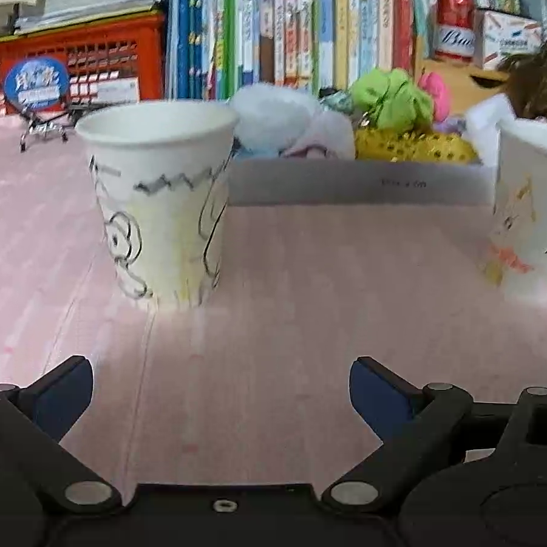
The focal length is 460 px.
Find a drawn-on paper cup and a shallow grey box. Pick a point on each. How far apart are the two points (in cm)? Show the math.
Drawn-on paper cup: at (161, 201), depth ≈ 18.7 cm
Shallow grey box: at (355, 183), depth ≈ 31.7 cm
Gap across the image ≈ 12.4 cm
Depth gap = 31.7 - 18.7 = 13.0 cm
Straight-line distance = sqrt(gap across the image^2 + depth gap^2) = sqrt(12.4^2 + 13.0^2) = 18.0 cm
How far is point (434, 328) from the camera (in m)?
0.205
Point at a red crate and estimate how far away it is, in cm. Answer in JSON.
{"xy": [45, 70], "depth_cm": 58.3}
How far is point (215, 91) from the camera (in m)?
0.633
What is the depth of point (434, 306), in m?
0.219
